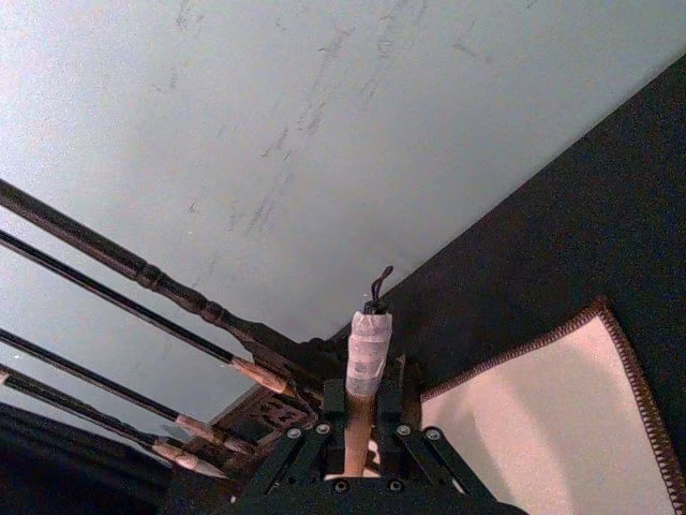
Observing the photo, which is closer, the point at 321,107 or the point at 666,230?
the point at 666,230

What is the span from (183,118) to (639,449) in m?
0.379

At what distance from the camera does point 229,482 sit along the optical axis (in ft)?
1.421

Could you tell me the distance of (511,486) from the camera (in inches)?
8.20

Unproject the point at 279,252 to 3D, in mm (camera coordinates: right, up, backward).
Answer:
(-67, 6, -460)

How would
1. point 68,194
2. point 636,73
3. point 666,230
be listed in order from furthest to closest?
point 68,194 > point 636,73 > point 666,230

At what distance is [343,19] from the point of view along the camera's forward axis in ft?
0.953

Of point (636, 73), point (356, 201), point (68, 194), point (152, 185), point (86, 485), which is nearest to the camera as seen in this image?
point (636, 73)

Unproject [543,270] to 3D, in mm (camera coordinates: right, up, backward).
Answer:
(131, -8, -271)

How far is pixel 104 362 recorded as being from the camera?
0.724 m

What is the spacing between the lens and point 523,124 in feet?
1.047

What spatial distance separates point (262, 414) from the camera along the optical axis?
32.5cm

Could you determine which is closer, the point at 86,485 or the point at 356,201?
the point at 356,201

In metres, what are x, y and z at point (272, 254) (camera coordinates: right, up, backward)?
(-0.075, 0.003, -0.464)

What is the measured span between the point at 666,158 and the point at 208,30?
1.021ft

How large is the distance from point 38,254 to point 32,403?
35.34 inches

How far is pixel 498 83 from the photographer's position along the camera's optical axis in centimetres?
30.1

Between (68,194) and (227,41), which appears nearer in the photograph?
(227,41)

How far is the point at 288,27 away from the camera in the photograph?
300mm

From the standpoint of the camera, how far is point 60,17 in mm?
323

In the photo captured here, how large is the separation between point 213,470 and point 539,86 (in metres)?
0.436

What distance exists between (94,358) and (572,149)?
2.512ft

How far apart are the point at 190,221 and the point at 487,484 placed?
36.6 centimetres
